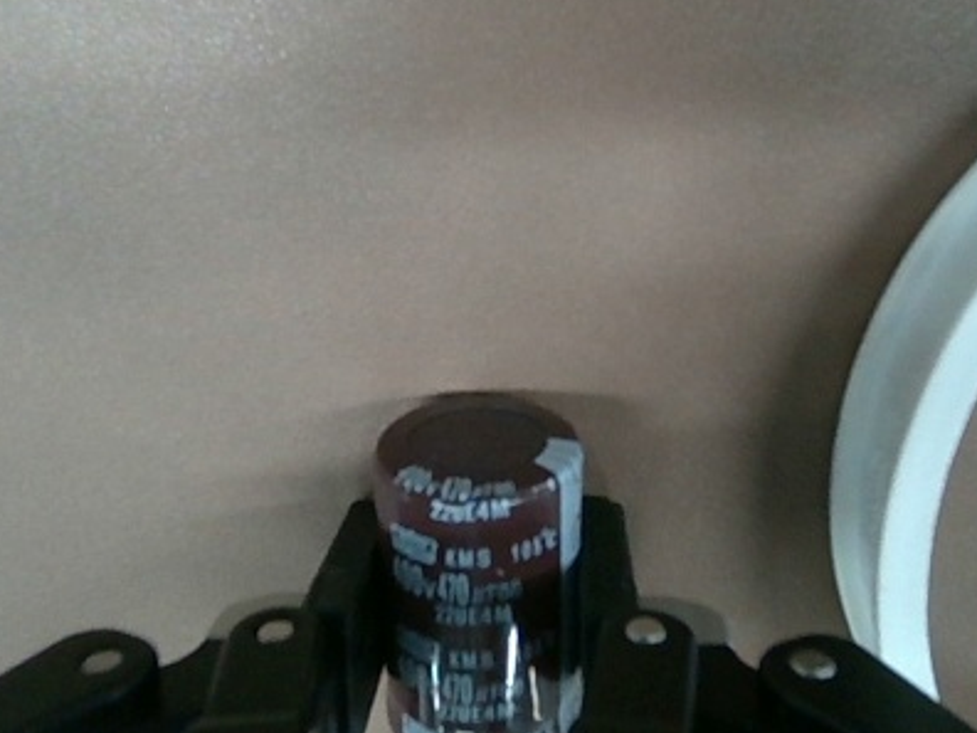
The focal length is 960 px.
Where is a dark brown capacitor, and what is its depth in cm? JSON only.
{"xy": [477, 529], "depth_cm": 12.5}
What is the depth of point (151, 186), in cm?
14.6
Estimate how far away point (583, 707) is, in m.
0.097
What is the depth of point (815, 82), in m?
0.140
